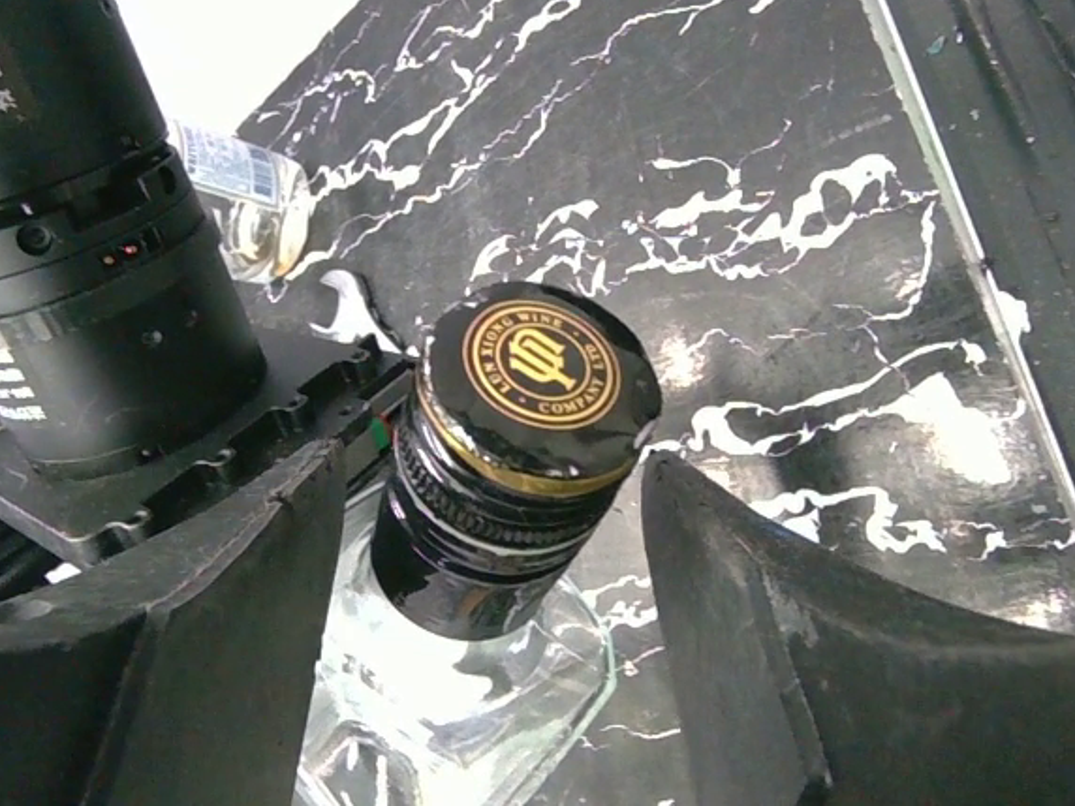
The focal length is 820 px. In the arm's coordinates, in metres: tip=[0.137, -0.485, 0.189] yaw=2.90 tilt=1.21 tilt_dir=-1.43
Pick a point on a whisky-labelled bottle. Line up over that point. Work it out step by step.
Whisky-labelled bottle: at (467, 675)
Spot straight below the gripper: (851, 480)
Offset right in the image ≈ 0.003 m
Offset up in the image ≈ -0.036 m
Image right, in the arm's axes = (cos(yaw), sin(yaw)) = (cos(2.90), sin(2.90)) = (-0.971, 0.239)
Image up, in the arm's axes = (-sin(yaw), cos(yaw)) = (-0.239, -0.971)
Move = offset right × image right + offset up × image up = 0.003 × (-0.971, 0.239) + (-0.036) × (-0.239, -0.971) = (0.006, 0.036) m
Goal = tip + move = (0.137, -0.485) + (0.006, 0.036) = (0.143, -0.449) m
Length of the move = √(0.006² + 0.036²) = 0.036 m
Already lined up (within 0.02 m)? 0.036 ≥ 0.02, so no
